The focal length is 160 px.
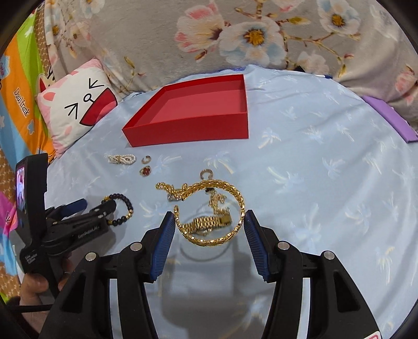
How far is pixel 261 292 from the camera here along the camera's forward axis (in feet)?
0.362

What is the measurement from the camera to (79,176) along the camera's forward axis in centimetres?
29.2

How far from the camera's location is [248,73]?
16.03 inches

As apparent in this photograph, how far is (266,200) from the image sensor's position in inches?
6.93

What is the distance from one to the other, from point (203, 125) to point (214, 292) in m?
0.231

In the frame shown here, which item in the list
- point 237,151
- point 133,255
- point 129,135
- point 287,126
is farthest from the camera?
point 129,135

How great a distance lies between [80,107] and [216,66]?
1.778 ft

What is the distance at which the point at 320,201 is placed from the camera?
6.12 inches

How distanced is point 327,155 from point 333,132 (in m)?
0.077

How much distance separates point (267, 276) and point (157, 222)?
5.94 inches

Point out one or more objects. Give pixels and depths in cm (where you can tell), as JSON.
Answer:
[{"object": "gold bangle", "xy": [212, 213]}, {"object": "empty red box", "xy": [188, 128], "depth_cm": 25.9}]

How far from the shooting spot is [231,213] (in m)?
0.175

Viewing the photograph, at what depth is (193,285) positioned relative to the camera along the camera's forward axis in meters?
0.127

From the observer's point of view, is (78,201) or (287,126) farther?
(287,126)

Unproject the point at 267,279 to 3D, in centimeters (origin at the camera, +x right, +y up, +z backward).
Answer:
(2.7, -5.0, -6.2)

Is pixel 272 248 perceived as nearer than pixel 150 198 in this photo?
Yes

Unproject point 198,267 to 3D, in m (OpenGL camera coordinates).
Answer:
(-0.011, -0.090, -0.139)

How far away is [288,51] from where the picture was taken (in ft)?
1.216
